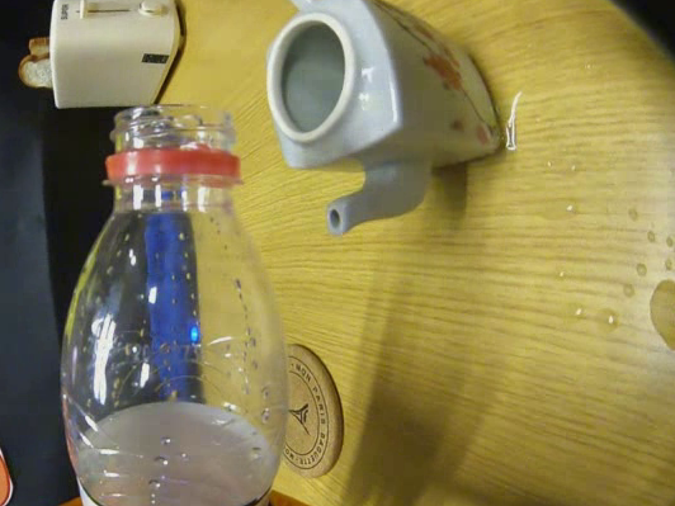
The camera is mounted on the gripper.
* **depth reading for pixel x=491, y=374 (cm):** 15.2
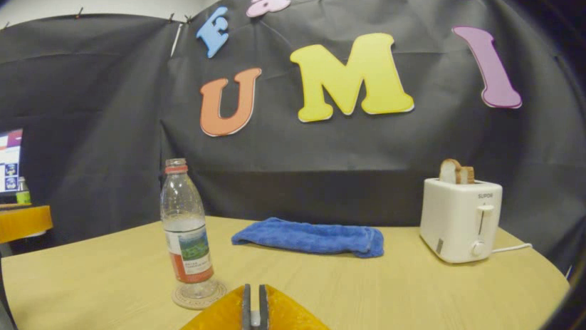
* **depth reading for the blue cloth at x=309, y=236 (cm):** 52.7
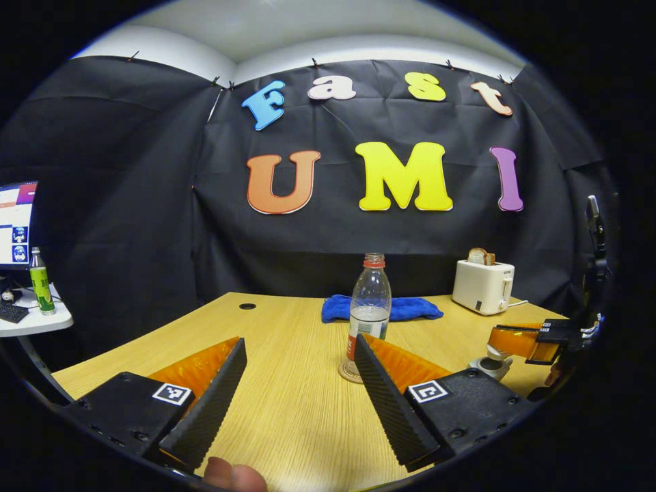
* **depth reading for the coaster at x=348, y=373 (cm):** 27.7
